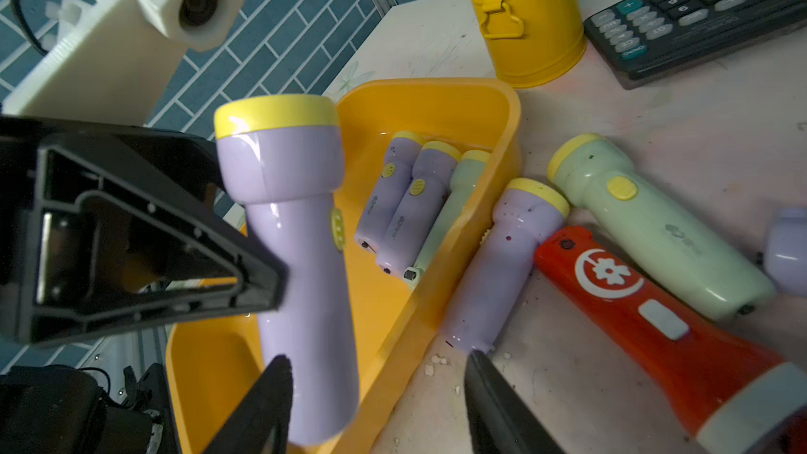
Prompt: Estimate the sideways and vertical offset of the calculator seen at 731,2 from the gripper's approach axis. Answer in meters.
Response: The sideways and vertical offset from the gripper's axis to the calculator seen at 731,2 is 0.275 meters right and 0.095 meters up.

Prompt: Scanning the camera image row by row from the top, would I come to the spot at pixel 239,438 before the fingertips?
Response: No.

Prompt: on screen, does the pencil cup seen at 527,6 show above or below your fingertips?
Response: The pencil cup seen at 527,6 appears above the fingertips in the 2D image.

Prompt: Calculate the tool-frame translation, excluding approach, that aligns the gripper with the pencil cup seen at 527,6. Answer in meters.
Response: The alignment correction needed for the pencil cup seen at 527,6 in the end effector's frame is 0.137 meters right and 0.093 meters up.

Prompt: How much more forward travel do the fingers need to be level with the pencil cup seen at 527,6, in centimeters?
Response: The pencil cup seen at 527,6: 25.5 centimeters.

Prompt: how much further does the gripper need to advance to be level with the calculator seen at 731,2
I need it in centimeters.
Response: Roughly 21.6 centimeters.

